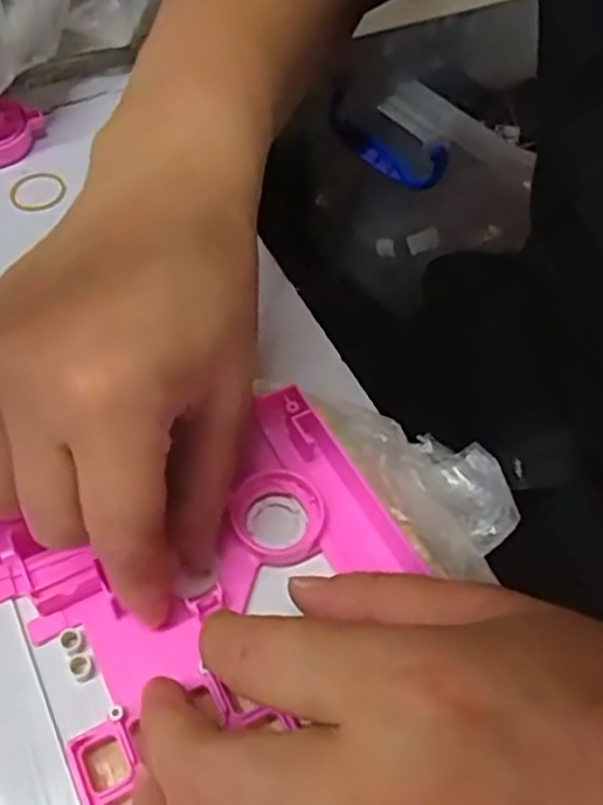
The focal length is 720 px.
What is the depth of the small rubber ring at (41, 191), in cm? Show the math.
Endpoints: (9, 196), (67, 188)
True size ~ 3.2 cm
Size in the image = sqrt((67 - 9)**2 + (196 - 188)**2) = 59 px
Distance = focal length * true size / size in the image = 720 * 3.2 / 59 = 39.1 cm
